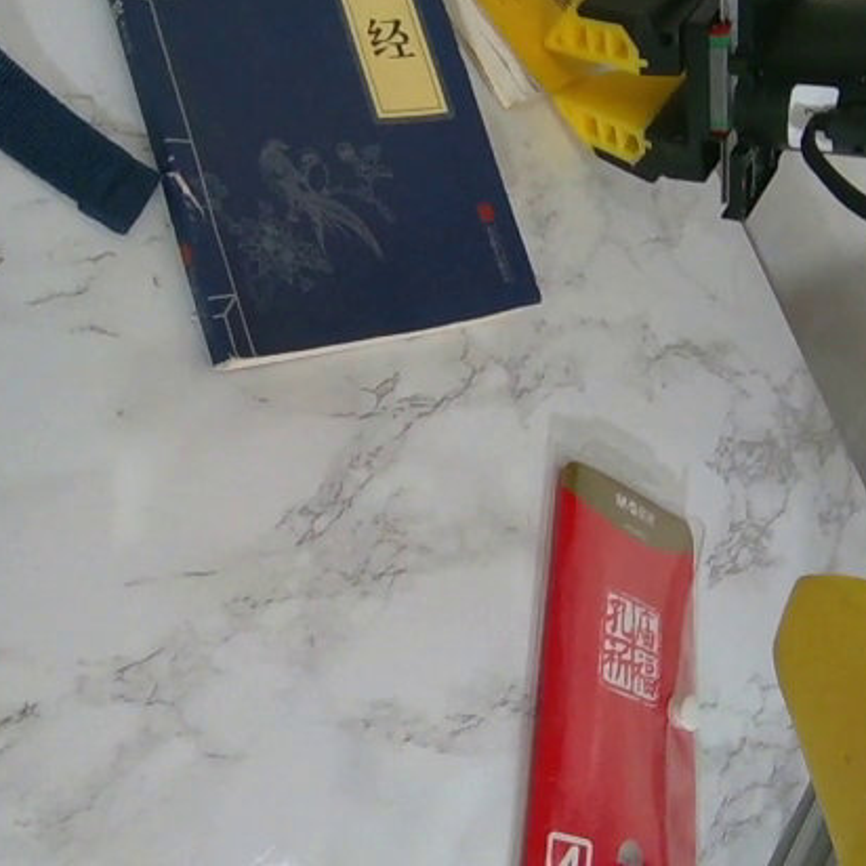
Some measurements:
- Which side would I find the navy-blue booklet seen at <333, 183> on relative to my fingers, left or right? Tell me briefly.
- Left, as far as I can tell.
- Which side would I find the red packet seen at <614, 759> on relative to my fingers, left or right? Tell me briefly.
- Right, as far as I can tell.
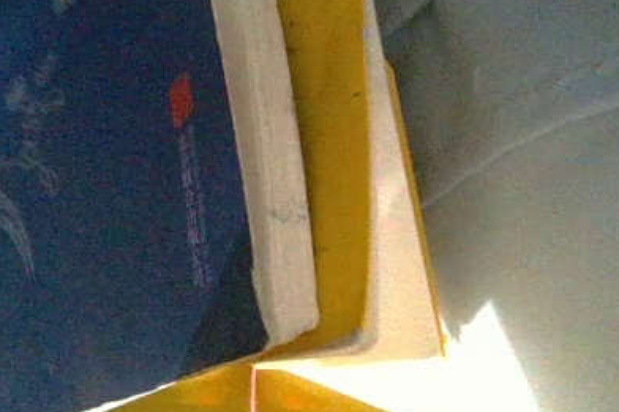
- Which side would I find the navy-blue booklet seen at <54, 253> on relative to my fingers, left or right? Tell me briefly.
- Left, as far as I can tell.
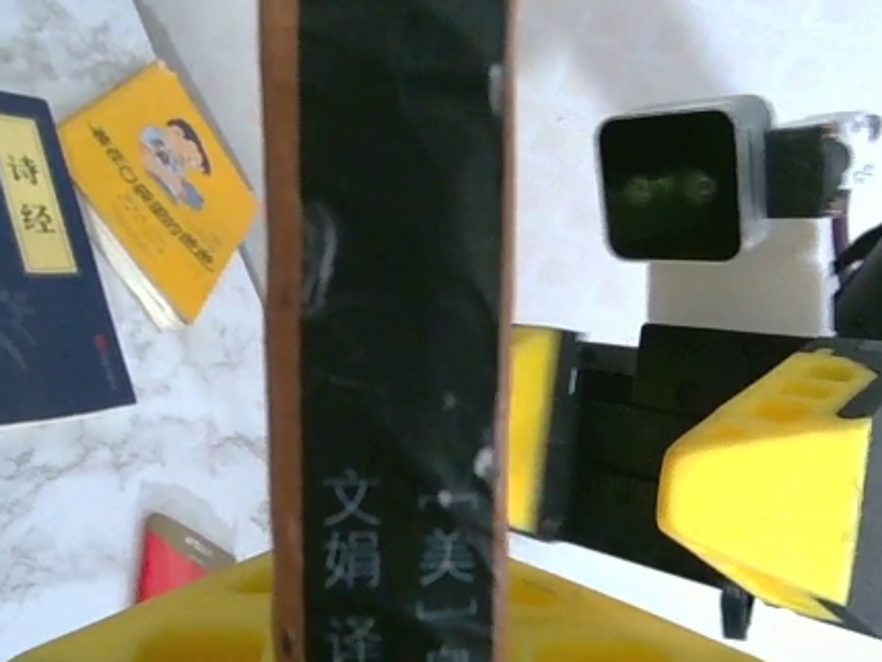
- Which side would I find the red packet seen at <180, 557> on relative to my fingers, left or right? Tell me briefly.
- Left, as far as I can tell.
